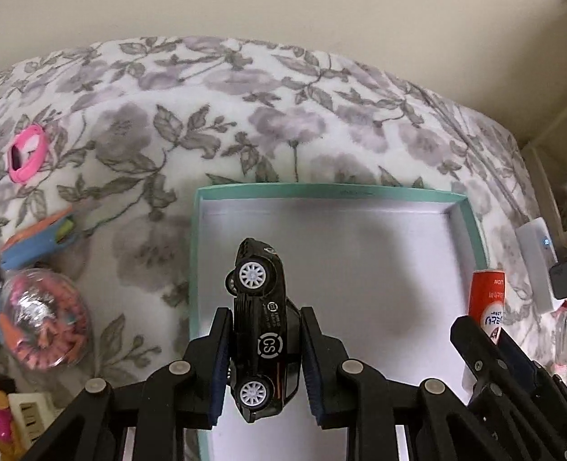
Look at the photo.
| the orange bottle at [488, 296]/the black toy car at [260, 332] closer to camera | The black toy car |
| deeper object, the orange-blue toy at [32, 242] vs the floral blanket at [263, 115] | The floral blanket |
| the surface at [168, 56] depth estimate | 267 mm |
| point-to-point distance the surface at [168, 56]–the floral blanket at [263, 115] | 158 mm |
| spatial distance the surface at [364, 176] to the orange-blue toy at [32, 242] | 272 mm |
